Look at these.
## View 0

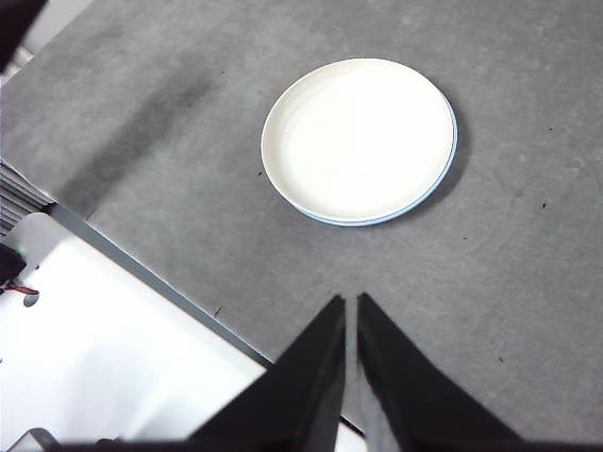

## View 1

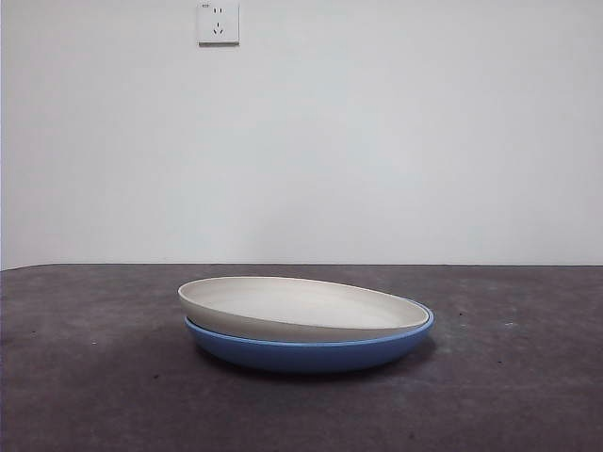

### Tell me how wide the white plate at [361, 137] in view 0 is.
Approx. 21 cm

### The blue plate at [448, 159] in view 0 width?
Approx. 20 cm

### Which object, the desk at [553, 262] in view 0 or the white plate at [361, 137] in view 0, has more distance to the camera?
The white plate

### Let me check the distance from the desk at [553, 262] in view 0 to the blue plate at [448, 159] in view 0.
Approx. 13 cm

